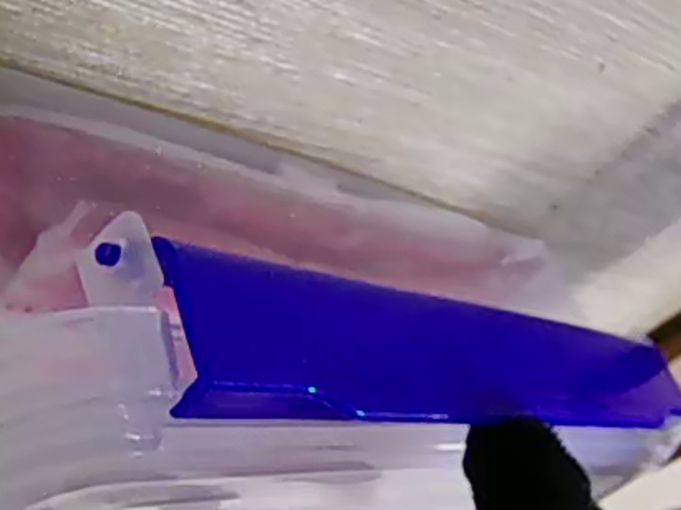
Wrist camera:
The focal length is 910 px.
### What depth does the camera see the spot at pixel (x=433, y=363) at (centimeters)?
approximately 14.4cm

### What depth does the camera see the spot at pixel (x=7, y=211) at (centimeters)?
approximately 16.2cm

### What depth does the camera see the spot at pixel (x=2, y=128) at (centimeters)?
approximately 15.9cm

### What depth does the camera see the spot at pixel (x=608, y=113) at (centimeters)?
approximately 22.5cm

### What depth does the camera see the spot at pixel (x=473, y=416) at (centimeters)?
approximately 14.0cm

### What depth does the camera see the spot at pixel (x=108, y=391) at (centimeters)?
approximately 12.2cm

